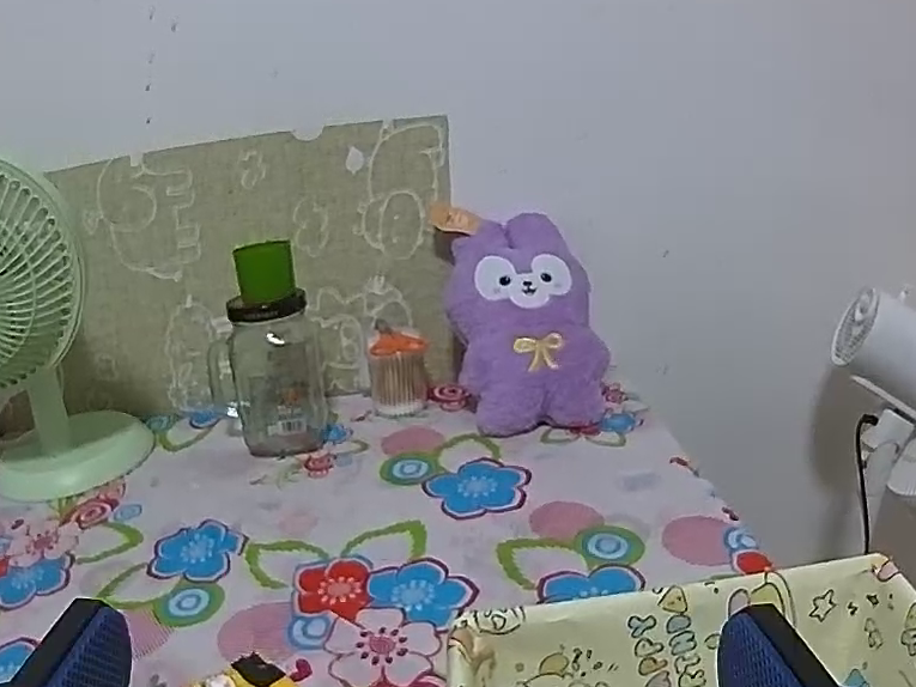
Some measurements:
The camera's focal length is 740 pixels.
For a two-finger grasp, how wide is the purple plush @ (x=517, y=287) in centimeters? 12.0 centimeters.
I'm trying to tell which is farther from the camera, the flowered bench cloth @ (x=338, y=563) or the yellow patterned box @ (x=590, y=676). The flowered bench cloth.
What's the z-distance of the purple plush @ (x=517, y=287) from the camera in centimeters? 67.0 centimeters.
